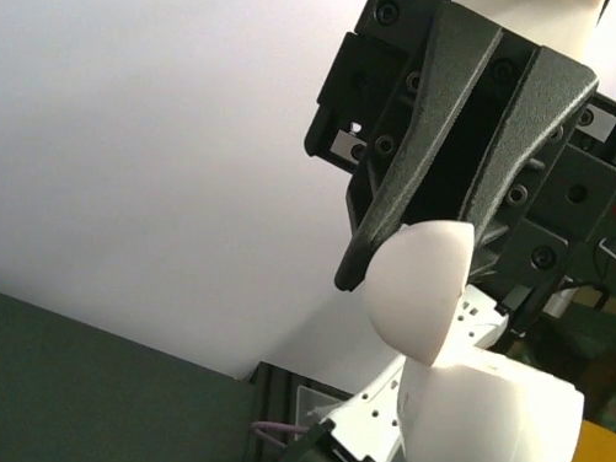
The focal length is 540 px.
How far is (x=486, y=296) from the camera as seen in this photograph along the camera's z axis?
497 mm

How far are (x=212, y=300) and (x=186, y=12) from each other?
0.347 metres

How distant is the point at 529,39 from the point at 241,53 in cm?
51.0

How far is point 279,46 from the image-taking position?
2.013 ft

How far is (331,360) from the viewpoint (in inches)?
30.04

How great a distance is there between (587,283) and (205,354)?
0.545 meters

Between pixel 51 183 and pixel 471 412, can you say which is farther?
pixel 51 183

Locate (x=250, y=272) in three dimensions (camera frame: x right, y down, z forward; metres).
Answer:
(-0.071, 0.053, 0.707)

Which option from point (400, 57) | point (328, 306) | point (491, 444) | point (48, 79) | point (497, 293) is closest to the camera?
point (491, 444)

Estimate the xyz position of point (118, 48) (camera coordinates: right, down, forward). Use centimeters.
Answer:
(-20.4, -20.0, 61.8)

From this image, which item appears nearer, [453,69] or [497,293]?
[453,69]

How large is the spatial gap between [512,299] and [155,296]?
17.40 inches

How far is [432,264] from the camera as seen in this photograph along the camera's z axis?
83 mm

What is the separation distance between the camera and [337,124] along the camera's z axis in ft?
0.613

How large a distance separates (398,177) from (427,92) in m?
0.026

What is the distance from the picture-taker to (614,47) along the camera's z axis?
24.58 inches

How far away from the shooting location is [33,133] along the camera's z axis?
2.128 ft

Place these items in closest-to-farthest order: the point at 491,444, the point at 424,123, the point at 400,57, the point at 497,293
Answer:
the point at 491,444, the point at 424,123, the point at 400,57, the point at 497,293

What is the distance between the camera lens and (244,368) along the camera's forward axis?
0.759m

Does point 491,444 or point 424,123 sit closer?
point 491,444

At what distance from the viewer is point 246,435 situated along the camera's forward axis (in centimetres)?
64.1

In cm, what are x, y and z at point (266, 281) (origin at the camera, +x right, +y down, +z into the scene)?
(-5.1, 6.6, 71.4)

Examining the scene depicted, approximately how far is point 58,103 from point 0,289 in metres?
0.242
